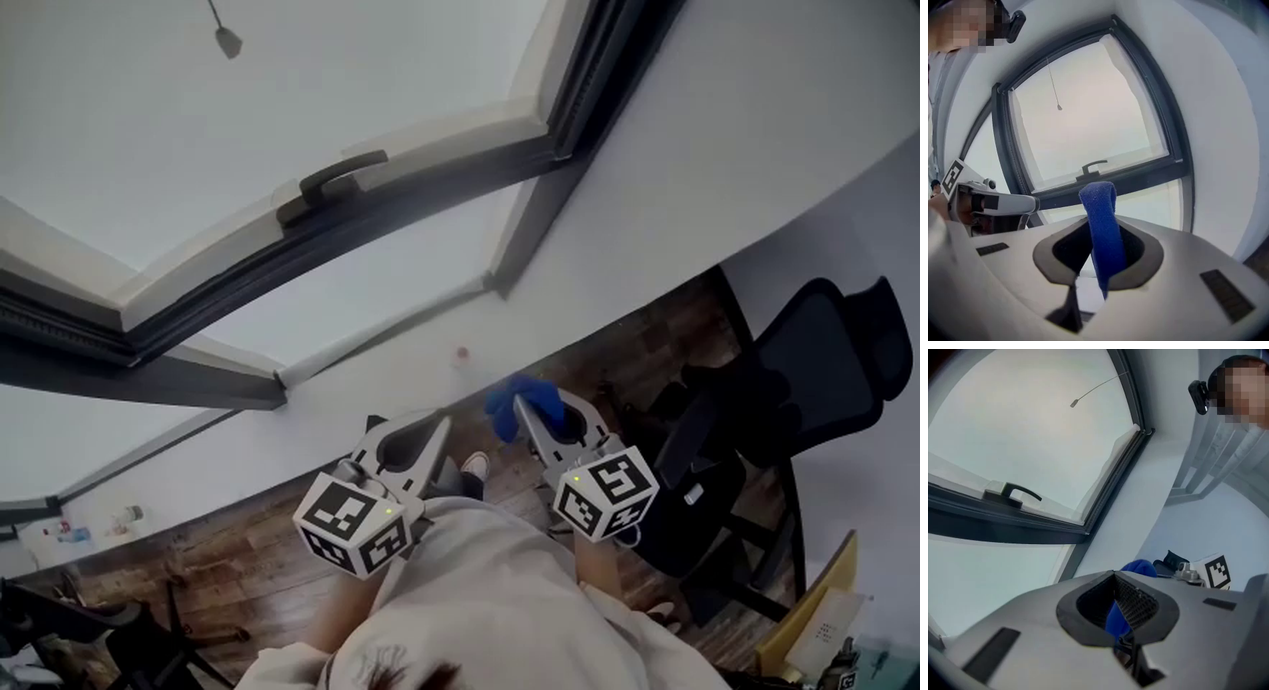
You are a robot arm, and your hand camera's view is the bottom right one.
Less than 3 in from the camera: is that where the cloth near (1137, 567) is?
No.
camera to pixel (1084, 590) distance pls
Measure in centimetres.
Pixel (1084, 590) sits about 6.7 cm away.
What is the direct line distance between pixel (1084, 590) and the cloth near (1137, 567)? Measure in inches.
I'd say 5.2 in.
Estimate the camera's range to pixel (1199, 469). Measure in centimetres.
The camera is 71.2 cm from pixel (1199, 469).
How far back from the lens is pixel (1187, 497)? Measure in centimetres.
About 118.0 cm.
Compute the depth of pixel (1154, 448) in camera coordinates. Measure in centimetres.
Depth: 51.6 cm.
